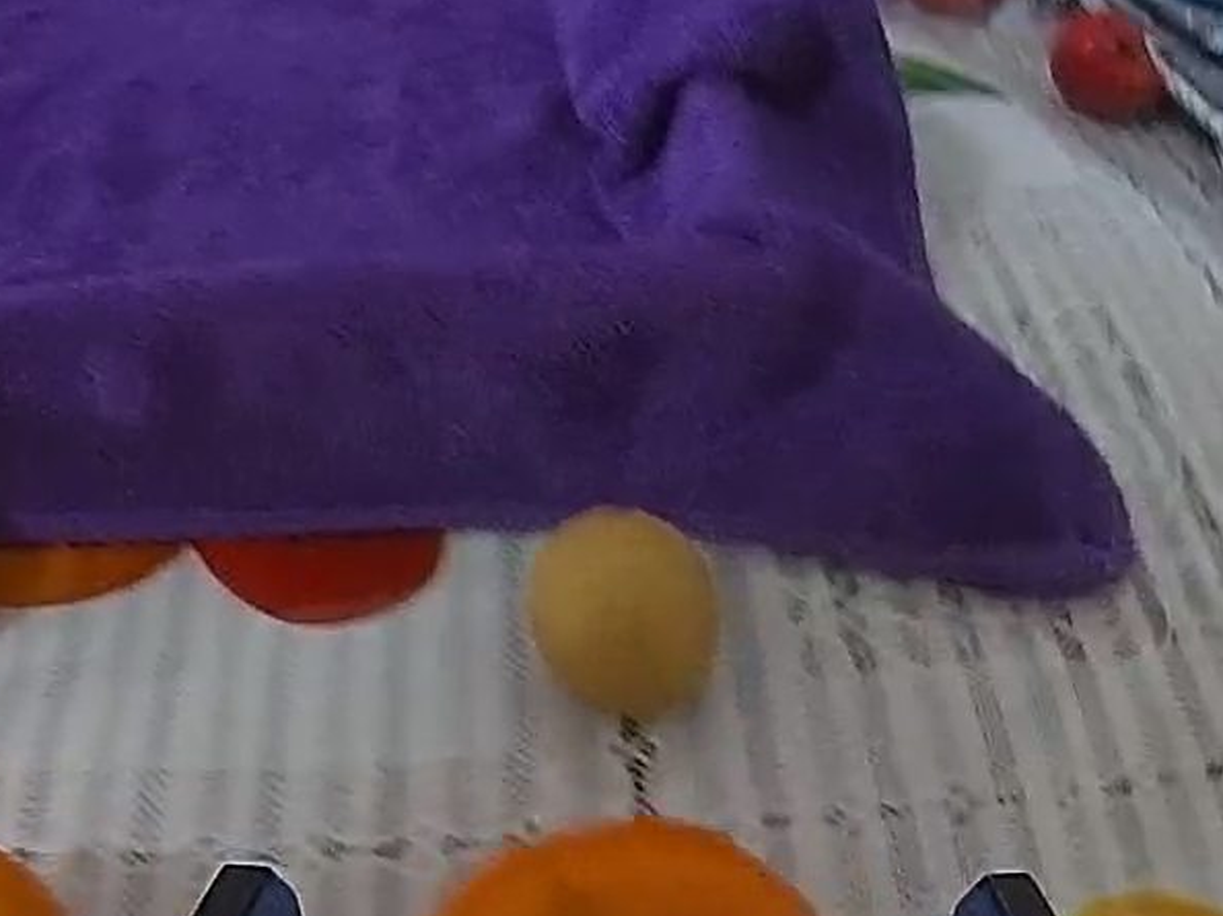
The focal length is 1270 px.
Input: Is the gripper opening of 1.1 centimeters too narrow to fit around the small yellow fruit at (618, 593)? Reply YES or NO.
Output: YES
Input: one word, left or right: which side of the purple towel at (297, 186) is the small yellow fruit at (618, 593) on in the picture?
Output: right
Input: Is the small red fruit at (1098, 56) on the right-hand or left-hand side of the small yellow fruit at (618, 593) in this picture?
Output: right
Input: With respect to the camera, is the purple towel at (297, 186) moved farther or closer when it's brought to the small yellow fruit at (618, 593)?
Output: closer
